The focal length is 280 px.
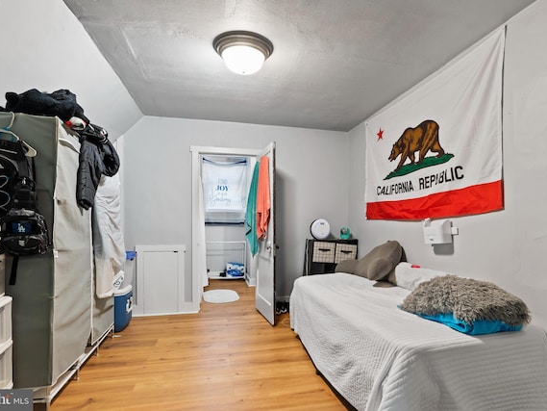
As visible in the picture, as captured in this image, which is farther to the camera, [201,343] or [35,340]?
[201,343]

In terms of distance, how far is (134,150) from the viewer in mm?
3338

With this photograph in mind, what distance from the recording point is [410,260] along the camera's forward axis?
8.59 ft

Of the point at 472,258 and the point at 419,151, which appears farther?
the point at 419,151

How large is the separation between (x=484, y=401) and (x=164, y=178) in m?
3.40

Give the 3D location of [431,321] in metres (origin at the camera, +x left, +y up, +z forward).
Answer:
(-0.90, -0.66, 1.57)

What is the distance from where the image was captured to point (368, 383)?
145cm

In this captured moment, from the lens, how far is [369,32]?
182 centimetres

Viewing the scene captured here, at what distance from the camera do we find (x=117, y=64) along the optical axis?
225cm

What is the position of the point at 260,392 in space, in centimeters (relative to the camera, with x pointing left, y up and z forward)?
(9, -124, 183)

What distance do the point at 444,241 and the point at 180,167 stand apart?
2932 millimetres

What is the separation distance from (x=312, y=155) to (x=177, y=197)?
1885 mm

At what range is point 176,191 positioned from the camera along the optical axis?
11.3 feet

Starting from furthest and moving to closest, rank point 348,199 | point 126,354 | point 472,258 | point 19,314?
point 348,199
point 126,354
point 472,258
point 19,314

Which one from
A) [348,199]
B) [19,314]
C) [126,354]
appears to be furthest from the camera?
[348,199]

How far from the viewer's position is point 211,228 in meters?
5.34

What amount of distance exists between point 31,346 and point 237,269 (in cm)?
371

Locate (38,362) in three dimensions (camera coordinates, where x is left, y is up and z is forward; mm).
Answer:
(1337, -892, 1575)

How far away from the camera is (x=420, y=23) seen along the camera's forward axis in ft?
5.70

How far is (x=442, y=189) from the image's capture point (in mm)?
2205

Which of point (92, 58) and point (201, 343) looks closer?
point (92, 58)

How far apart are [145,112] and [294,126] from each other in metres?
1.86

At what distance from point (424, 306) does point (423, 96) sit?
181cm
